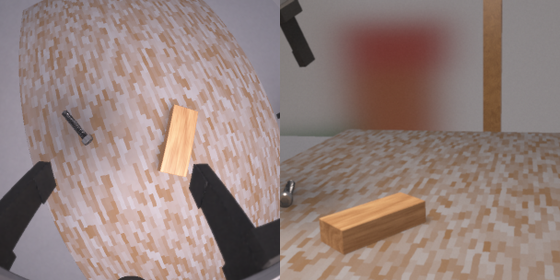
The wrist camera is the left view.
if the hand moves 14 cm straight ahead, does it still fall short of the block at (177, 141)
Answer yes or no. yes
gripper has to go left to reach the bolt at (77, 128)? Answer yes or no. yes
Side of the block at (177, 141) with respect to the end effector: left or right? right
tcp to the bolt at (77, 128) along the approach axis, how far 22.4 cm
